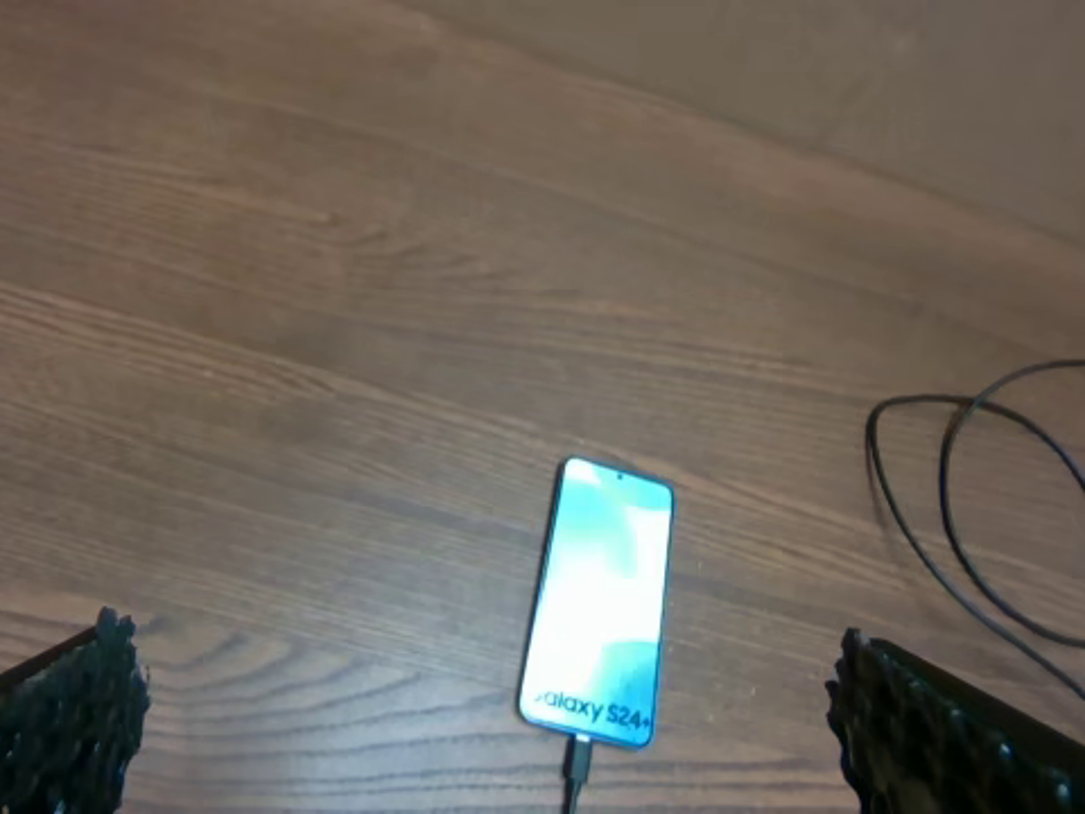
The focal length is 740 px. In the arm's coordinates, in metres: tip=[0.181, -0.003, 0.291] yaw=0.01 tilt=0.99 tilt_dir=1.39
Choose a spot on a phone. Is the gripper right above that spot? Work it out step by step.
Phone: at (595, 636)
Going straight down, the gripper lands at: (315, 770)
Error right in the image ≈ 0.144 m
Error up in the image ≈ 0.071 m
Image right, in the arm's axes = (cos(yaw), sin(yaw)) = (cos(0.01), sin(0.01)) = (1.000, 0.010)
Image up, in the arm's axes = (-sin(yaw), cos(yaw)) = (-0.010, 1.000)
Move = error right × image right + error up × image up = 0.144 × (1.000, 0.010) + 0.071 × (-0.010, 1.000) = (0.143, 0.072) m
Target = tip + move = (0.181, -0.003) + (0.143, 0.072) = (0.324, 0.069) m
Length of the move = √(0.143² + 0.072²) = 0.160 m
Lined up (within 0.02 m)? 0.160 ≥ 0.02, so no
